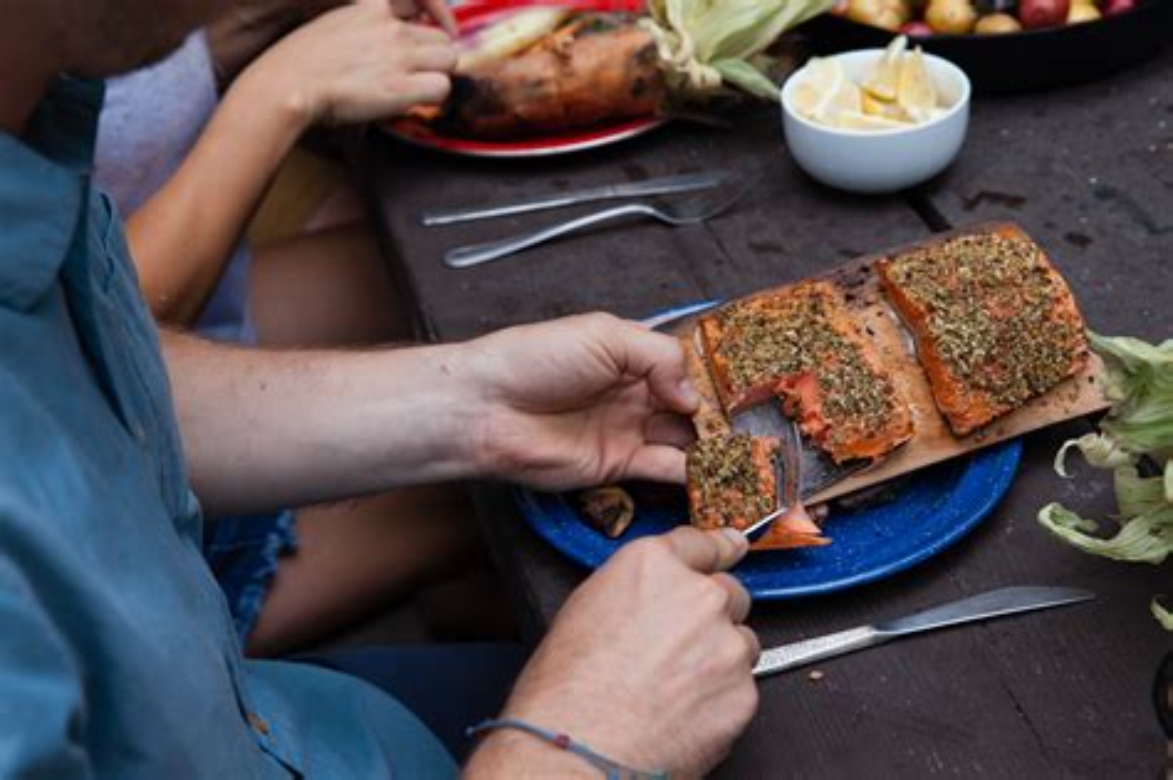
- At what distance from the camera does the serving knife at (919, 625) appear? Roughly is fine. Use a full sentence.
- In this image, the depth of the serving knife at (919, 625) is roughly 1.1m.
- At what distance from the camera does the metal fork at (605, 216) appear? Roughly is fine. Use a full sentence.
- In this image, the depth of the metal fork at (605, 216) is roughly 1.5m.
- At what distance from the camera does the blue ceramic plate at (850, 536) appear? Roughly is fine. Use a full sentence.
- In this image, the depth of the blue ceramic plate at (850, 536) is roughly 1.2m.
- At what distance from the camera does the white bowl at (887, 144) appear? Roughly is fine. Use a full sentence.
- In this image, the depth of the white bowl at (887, 144) is roughly 1.4m.
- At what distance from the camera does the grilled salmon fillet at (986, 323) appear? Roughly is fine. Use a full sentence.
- In this image, the depth of the grilled salmon fillet at (986, 323) is roughly 1.2m.
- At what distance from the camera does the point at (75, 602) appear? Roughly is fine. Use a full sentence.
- In this image, the depth of the point at (75, 602) is roughly 1.0m.
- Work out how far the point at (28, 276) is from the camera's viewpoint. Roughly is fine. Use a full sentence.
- The z-distance from the camera to the point at (28, 276) is 1.0m.
